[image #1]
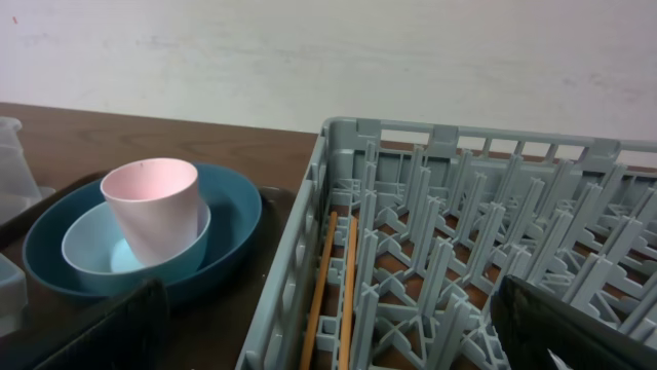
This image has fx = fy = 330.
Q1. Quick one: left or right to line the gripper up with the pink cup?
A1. Left

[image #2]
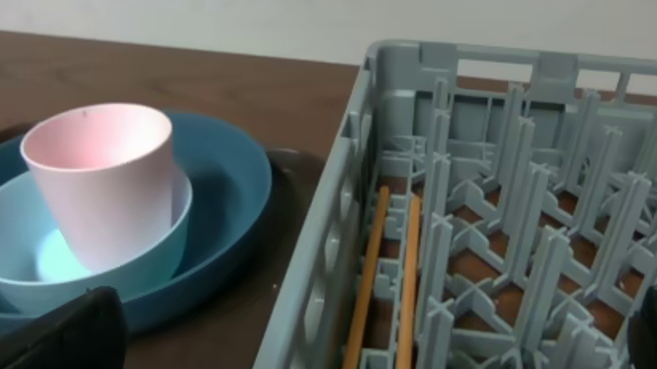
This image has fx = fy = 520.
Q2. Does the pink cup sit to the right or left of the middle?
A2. Left

